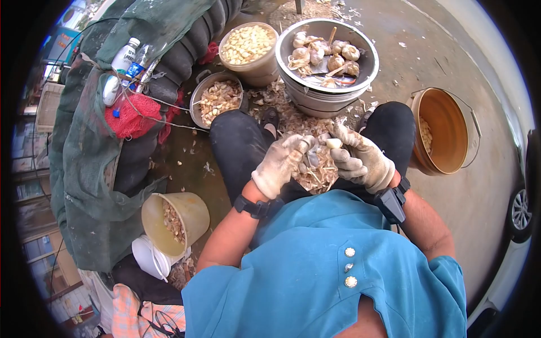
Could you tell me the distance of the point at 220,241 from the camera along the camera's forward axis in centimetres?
29.2

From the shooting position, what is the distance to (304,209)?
324 millimetres

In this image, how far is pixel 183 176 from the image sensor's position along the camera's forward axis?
90.9 cm

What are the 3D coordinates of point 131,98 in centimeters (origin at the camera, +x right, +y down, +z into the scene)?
(-39.9, -20.4, 31.5)

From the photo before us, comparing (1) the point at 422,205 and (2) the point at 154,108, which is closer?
(1) the point at 422,205

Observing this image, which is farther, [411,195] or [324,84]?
[324,84]

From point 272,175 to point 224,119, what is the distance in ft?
0.602

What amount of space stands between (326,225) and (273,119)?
58.1 cm

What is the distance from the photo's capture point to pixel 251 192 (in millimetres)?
305

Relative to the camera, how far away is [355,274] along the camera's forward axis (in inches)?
6.50

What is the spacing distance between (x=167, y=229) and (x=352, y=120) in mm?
1125

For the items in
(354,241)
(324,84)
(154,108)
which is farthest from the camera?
(324,84)

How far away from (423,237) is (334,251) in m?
0.191

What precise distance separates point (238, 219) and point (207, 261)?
0.360ft

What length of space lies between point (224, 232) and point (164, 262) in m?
0.697

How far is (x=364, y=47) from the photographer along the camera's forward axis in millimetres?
394

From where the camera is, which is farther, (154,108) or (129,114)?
(154,108)

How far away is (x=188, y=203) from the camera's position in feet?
2.440

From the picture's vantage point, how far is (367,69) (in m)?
0.417

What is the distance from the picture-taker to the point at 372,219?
0.311 meters

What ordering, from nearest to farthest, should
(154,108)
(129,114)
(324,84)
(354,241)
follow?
(354,241)
(129,114)
(154,108)
(324,84)

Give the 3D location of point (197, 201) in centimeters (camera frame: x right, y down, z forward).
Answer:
(-41.0, 14.8, 82.6)

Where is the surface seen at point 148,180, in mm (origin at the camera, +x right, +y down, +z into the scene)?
(-846, 50, 922)
